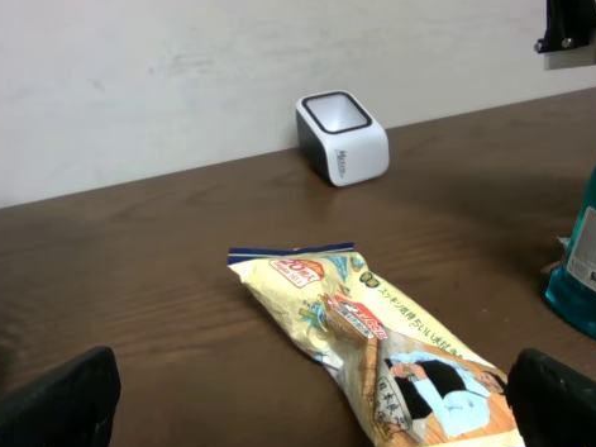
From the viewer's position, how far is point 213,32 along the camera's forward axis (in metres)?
0.528

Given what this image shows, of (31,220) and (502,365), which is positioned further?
(31,220)

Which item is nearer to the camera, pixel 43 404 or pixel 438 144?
pixel 43 404

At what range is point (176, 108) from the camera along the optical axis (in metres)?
0.556

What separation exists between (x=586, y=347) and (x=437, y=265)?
0.428 feet

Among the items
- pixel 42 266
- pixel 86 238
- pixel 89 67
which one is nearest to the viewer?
pixel 42 266

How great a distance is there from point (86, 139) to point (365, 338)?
0.474 metres

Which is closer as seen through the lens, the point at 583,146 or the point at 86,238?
the point at 86,238

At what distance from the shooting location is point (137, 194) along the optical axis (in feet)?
1.789

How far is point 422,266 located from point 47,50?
481 mm

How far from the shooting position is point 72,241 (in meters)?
0.461

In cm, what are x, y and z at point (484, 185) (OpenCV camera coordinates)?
(22.8, -4.6, 49.4)

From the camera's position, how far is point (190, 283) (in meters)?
0.385

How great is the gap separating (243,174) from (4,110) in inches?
11.47

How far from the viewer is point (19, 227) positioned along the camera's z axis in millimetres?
497

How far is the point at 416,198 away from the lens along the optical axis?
19.02 inches

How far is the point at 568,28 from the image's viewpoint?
0.234 metres

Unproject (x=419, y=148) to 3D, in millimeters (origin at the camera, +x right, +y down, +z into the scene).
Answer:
(179, -110, 600)

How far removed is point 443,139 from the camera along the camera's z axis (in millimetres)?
622

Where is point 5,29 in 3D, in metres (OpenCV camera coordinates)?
(-0.321, -0.213, 0.459)

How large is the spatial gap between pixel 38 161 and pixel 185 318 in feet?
1.114

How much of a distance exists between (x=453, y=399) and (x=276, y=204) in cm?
32.8

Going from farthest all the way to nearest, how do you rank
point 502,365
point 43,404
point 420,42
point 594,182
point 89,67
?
point 420,42, point 89,67, point 502,365, point 594,182, point 43,404
